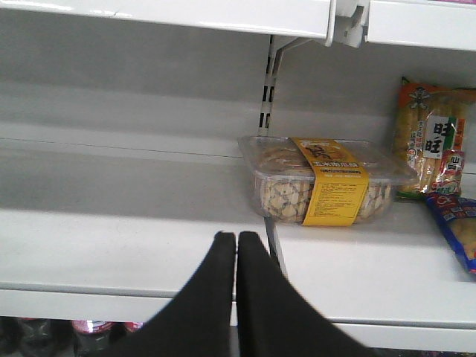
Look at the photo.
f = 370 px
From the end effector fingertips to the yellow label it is 37 cm.
